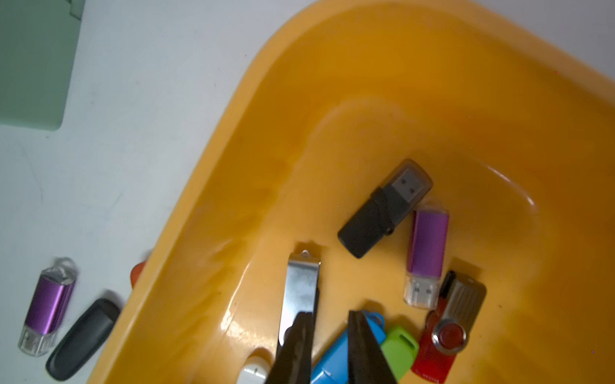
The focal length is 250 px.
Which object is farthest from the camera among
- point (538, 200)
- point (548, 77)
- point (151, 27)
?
point (151, 27)

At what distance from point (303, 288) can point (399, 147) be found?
3.39 inches

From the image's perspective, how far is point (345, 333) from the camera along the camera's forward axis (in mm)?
137

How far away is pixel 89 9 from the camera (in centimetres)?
14.5

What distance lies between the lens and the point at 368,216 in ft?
0.416

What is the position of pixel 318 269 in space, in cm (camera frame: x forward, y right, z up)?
(13.3, 0.7, -3.8)

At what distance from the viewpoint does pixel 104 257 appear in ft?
0.510

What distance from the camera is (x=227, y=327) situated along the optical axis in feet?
0.487

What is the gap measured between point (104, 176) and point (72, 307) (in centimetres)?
7.7

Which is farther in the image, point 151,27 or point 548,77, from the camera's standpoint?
point 151,27

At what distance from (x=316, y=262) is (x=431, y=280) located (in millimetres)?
60

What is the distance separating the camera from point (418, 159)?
0.128 meters

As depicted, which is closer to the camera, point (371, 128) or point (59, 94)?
point (371, 128)

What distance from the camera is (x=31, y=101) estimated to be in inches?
5.98

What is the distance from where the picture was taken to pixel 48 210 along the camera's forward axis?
15.7 cm

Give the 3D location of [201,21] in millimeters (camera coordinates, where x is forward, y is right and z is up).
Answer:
(139, -58, 88)

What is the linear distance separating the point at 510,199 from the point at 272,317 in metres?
0.142

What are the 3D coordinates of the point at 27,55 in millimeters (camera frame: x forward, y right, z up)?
(144, -153, 70)

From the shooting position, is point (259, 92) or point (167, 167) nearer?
point (259, 92)

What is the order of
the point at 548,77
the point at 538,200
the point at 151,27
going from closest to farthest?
the point at 548,77 → the point at 538,200 → the point at 151,27

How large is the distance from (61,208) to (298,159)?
0.473 ft

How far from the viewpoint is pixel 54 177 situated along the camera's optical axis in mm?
155

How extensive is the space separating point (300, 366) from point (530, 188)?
0.134 meters
